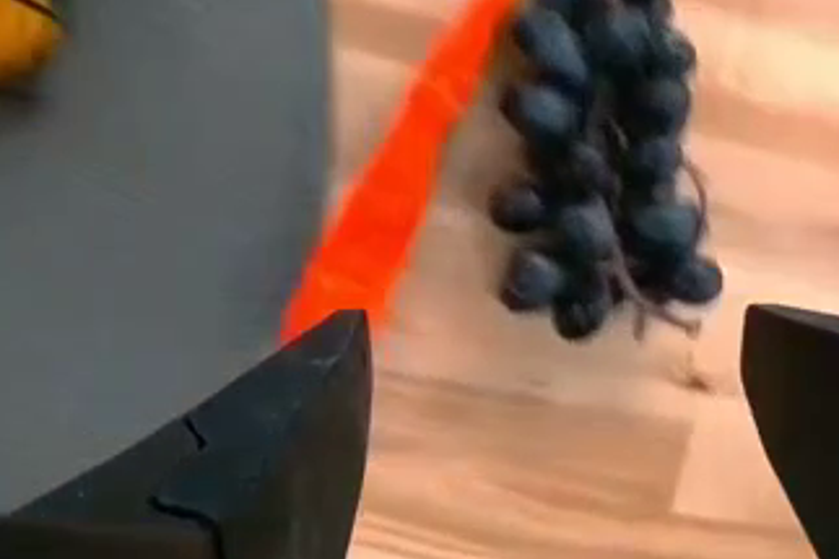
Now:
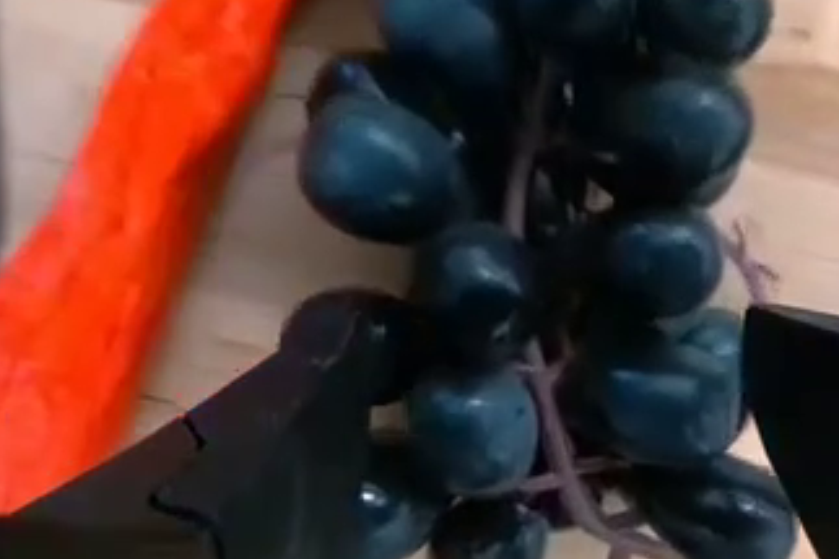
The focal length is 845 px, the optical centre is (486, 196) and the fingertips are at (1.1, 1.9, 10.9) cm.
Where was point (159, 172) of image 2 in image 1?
[431, 129]
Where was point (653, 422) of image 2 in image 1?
[656, 228]
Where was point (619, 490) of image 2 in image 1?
[645, 288]
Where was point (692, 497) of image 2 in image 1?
[680, 263]
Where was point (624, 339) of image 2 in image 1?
[647, 191]
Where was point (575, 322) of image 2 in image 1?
[618, 198]
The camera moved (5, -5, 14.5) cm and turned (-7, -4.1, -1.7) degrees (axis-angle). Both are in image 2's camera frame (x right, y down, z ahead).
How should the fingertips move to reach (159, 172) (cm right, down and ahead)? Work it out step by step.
In image 1: (431, 129)
Lens distortion: small
Without the rotation = (431, 129) rotated by (7, 4.1, 1.7) degrees = (495, 23)
Disparity in x = 495 - 159 = 336 px
Pixels from centre = 495 - 486 = 9 px
Depth = (focal length * move right - pixels from centre * move ahead) / disparity = (845 * 5 - 9 * 14.5) / 336 = (4225 - 130.5) / 336 = 4094.5 / 336 = 12.2 cm
Right of the camera = (x - centre x) * depth / focal length = (159 - 486) * 12.2 / 845 = -4.7 cm
Down from the camera = (y - centre y) * depth / focal length = (172 - 196) * 12.2 / 845 = -0.3 cm
From the fingertips = (right, down, depth) - fingertips = (-4.7, -0.3, 12.2) - (1.1, 1.9, 10.9) = (-5.8, -2.2, 1.3) cm
Between the fingers? no
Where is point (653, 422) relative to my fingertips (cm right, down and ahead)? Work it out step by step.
In image 1: (656, 228)
Lens distortion: small
Without the rotation = (656, 228) rotated by (7, 4.1, 1.7) degrees = (721, 130)
Disparity in y = 130 - 422 = -292 px
Pixels from centre = 130 - 196 = -66 px
Depth = (focal length * move down - pixels from centre * move ahead) / disparity = (845 * (-5) - (-66) * 14.5) / (-292) = (-4225 - (-957)) / (-292) = -3268 / (-292) = 11.2 cm
Right of the camera = (x - centre x) * depth / focal length = (653 - 486) * 11.2 / 845 = 2.2 cm
Down from the camera = (y - centre y) * depth / focal length = (422 - 196) * 11.2 / 845 = 3.0 cm
From the fingertips = (right, down, depth) - fingertips = (2.2, 3.0, 11.2) - (1.1, 1.9, 10.9) = (1.1, 1.1, 0.3) cm
Between the fingers? maybe
